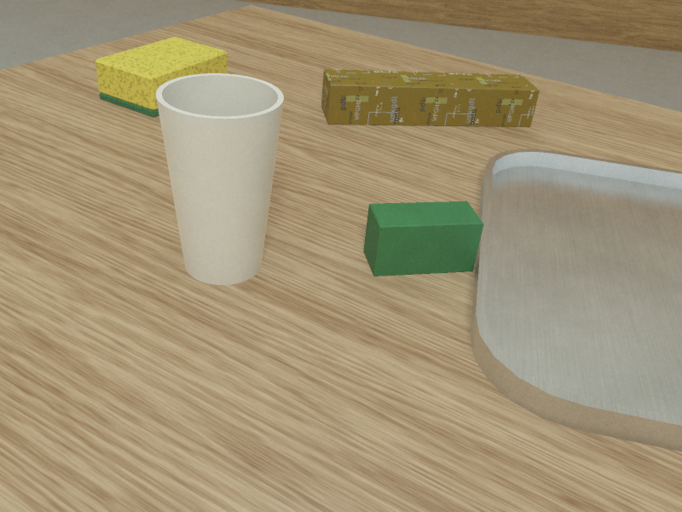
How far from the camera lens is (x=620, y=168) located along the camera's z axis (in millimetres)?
551

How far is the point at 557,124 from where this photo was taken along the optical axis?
25.92 inches

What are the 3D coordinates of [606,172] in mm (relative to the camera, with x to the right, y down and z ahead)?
(220, -69, 556)

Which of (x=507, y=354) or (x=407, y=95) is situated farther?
(x=407, y=95)

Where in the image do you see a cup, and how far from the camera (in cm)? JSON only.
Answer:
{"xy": [221, 169], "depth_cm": 34.5}

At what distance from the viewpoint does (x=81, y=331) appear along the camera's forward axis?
350 millimetres

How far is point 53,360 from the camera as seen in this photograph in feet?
1.086

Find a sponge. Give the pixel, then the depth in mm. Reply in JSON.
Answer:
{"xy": [152, 69], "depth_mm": 584}

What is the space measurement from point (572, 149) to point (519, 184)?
0.109 m

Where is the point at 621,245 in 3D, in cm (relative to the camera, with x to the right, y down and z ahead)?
(19.4, -0.7, 46.5)

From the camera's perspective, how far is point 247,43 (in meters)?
0.796

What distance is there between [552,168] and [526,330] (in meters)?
0.230

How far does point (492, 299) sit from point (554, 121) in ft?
1.087

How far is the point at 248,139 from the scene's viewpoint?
13.37 inches

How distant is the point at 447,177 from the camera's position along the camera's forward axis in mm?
539

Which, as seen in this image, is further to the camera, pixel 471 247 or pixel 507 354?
pixel 471 247

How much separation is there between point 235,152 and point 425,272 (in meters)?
0.147

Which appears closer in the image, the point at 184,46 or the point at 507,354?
the point at 507,354

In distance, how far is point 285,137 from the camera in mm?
577
